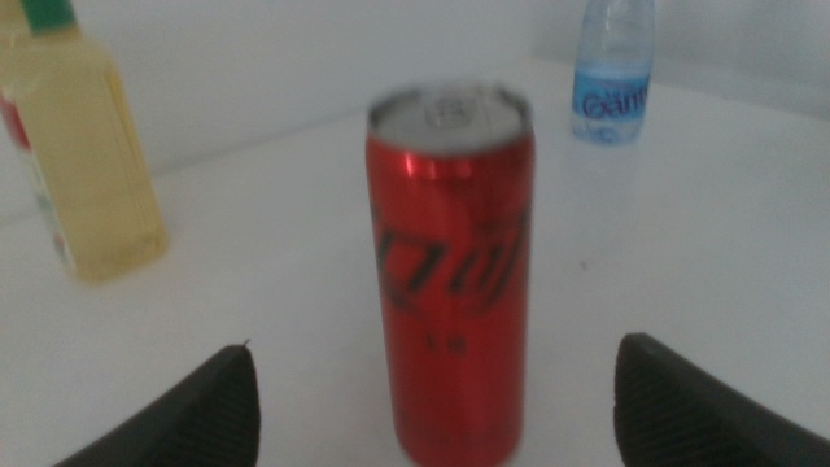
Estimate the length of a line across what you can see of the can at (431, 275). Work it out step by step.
Actual size: about 5.2 cm
Edge pixels: (379, 275), (527, 275)
Size in pixels = 527 - 379 = 148 px
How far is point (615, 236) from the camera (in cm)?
39.8
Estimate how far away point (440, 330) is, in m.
0.201
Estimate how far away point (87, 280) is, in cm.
38.2
